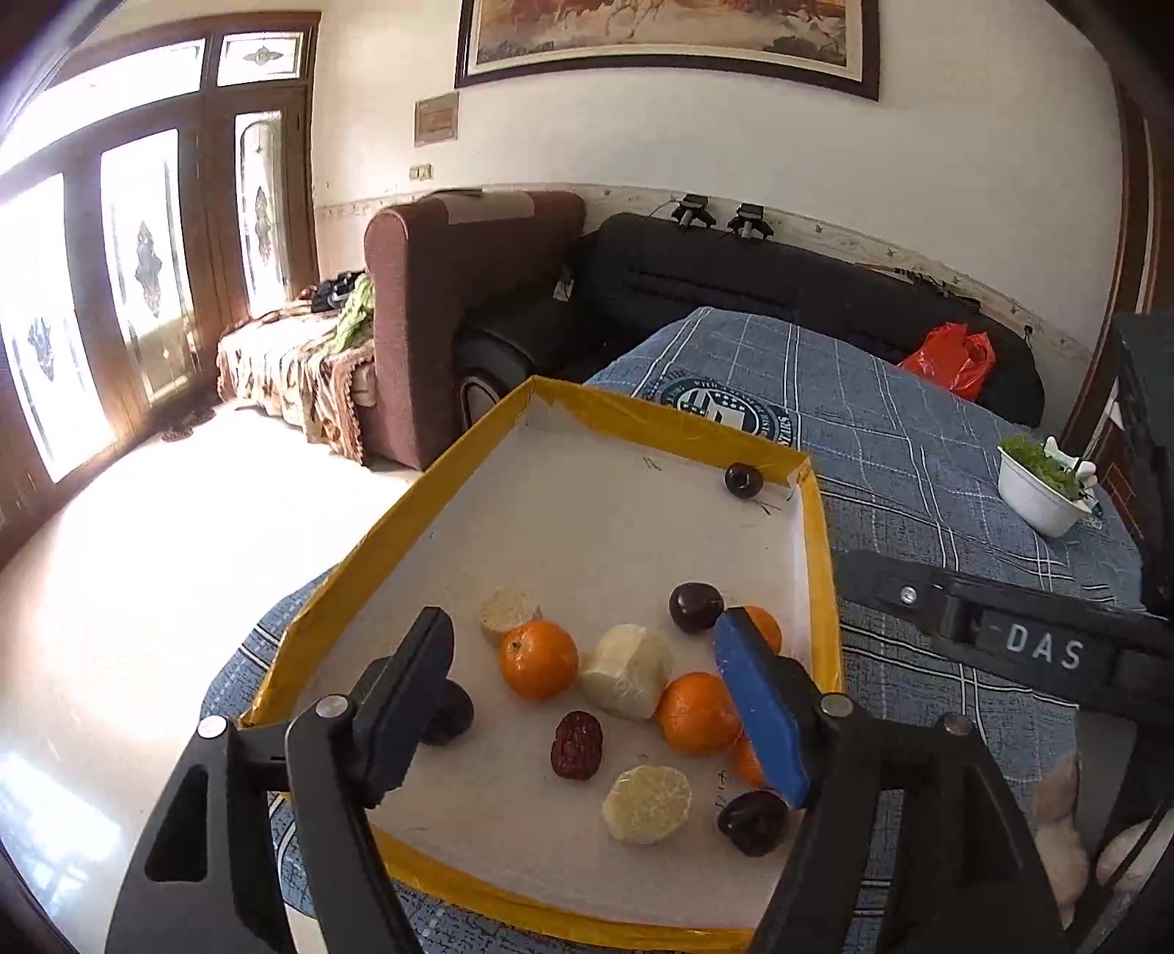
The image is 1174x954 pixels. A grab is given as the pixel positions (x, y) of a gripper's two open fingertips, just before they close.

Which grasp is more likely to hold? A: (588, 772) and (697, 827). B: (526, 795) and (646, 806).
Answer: A

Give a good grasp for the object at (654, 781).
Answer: [[595, 767], [675, 856]]

